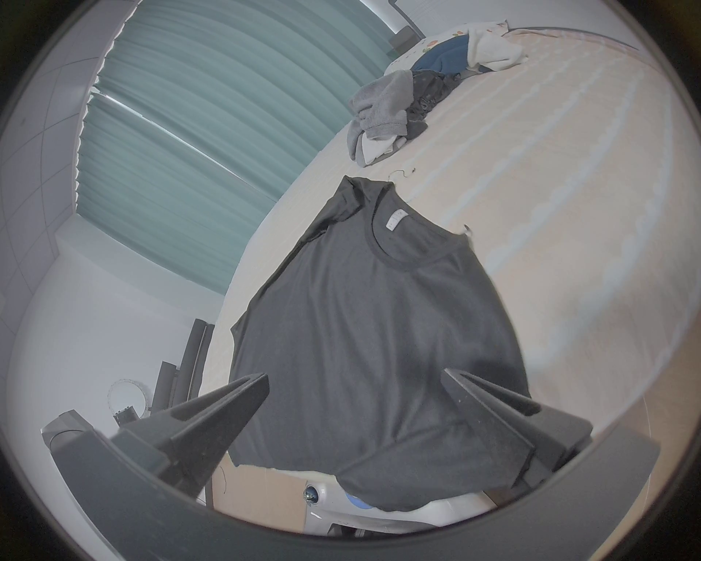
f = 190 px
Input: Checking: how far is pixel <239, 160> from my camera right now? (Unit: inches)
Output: 50.2in
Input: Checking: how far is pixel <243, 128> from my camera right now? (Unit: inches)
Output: 43.1in
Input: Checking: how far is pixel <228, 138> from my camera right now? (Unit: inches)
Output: 44.1in
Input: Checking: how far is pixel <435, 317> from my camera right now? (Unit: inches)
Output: 5.7in
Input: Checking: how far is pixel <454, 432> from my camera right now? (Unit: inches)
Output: 3.6in
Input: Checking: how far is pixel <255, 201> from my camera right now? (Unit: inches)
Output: 61.6in
